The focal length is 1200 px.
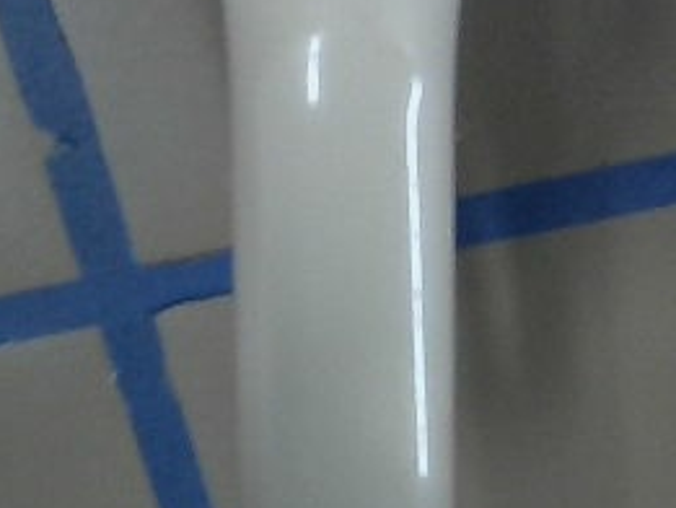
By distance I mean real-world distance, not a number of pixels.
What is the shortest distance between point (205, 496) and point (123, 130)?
7.6 centimetres

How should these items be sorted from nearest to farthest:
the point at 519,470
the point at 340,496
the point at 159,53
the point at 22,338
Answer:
the point at 340,496 < the point at 159,53 < the point at 22,338 < the point at 519,470

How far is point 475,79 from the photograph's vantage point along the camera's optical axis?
0.625 feet

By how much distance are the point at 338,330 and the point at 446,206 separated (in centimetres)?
1.7

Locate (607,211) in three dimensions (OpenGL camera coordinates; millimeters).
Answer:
(45, 7, -205)

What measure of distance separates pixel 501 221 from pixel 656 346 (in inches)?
1.57

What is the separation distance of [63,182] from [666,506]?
13.2 centimetres

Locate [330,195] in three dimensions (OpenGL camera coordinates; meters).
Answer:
(-0.001, 0.006, -0.118)

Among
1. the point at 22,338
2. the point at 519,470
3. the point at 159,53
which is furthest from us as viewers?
the point at 519,470

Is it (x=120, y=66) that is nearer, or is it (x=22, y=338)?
(x=120, y=66)

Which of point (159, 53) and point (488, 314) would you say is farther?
point (488, 314)

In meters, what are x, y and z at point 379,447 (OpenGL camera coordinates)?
(0.004, -0.020, -0.123)

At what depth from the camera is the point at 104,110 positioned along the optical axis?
0.609ft

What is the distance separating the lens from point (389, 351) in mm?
121

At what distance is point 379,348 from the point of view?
0.121 metres

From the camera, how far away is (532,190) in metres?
0.201

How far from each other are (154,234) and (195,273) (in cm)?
1.0

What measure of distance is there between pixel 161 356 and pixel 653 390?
90mm

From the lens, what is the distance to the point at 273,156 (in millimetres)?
119

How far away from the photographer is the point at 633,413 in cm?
22.6

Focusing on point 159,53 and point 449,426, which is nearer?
point 449,426

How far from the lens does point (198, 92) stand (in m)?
0.186

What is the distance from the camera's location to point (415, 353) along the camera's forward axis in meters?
0.123
